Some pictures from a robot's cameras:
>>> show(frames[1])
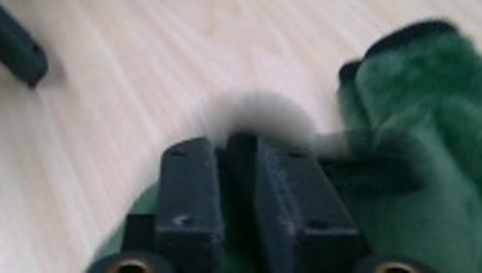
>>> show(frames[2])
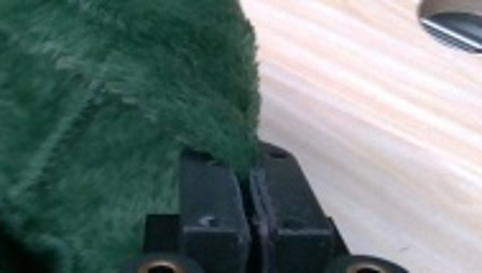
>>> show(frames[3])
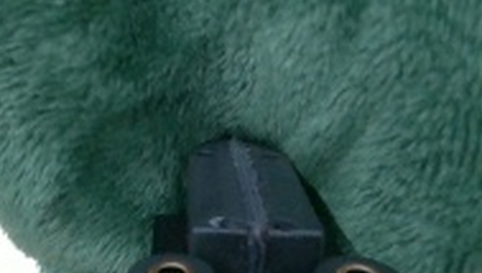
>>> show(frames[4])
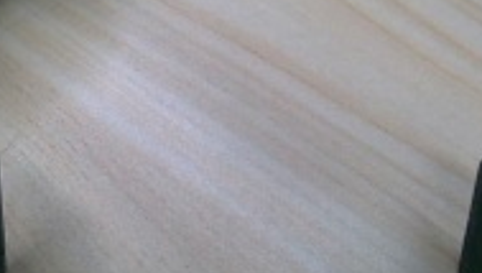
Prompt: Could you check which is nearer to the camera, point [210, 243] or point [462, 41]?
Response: Point [210, 243] is closest.

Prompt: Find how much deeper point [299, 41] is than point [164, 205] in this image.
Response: Close to 2.2 cm.

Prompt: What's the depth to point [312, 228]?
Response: 10.7 cm.

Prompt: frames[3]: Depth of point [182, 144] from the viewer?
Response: Estimated at 9.2 cm.

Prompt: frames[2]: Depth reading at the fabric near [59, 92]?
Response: Around 10.5 cm.

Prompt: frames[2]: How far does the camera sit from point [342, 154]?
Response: 23.5 cm from the camera.

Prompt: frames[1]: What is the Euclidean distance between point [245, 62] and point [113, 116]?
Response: About 6.9 cm apart.

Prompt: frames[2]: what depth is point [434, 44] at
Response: I'd estimate 27.2 cm.

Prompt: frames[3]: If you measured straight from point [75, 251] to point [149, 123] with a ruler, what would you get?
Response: approx 2.4 cm

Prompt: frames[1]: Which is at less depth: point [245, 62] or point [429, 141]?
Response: The nearer one is point [429, 141].

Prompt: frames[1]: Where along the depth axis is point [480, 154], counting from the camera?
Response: Roughly 18.4 cm from the viewpoint.

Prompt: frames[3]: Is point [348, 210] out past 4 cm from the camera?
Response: yep

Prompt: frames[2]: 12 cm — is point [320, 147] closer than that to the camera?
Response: nope

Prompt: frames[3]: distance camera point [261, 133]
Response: That's 9.5 cm.

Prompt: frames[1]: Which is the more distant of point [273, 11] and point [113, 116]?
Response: Point [273, 11] is more distant.

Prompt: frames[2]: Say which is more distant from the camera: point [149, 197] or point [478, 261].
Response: Farther: point [478, 261]

